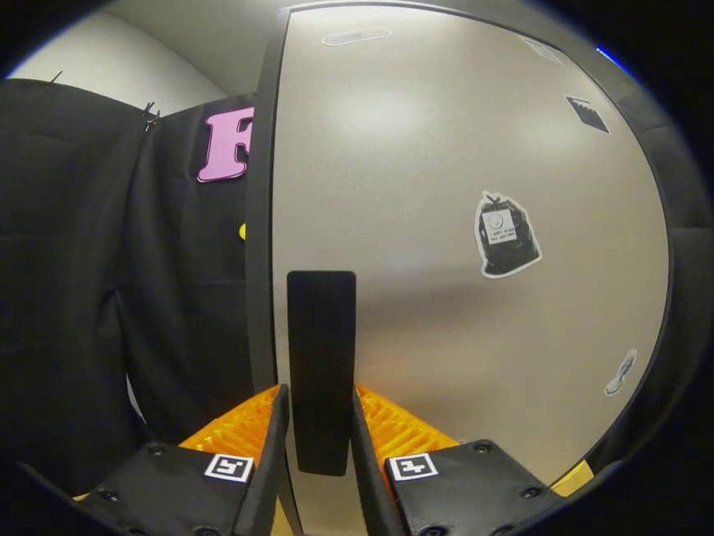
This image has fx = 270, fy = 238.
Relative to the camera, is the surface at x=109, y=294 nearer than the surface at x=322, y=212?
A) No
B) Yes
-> A
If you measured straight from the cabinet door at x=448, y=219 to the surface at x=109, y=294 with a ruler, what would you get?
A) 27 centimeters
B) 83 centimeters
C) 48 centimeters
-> B
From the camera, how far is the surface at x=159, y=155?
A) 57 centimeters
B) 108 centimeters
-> A
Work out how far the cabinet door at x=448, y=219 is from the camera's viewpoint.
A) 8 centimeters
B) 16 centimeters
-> B
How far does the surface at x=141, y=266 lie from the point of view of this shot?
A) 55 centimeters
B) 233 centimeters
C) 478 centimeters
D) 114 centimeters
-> A
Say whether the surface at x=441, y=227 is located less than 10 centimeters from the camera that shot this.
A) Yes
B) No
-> B
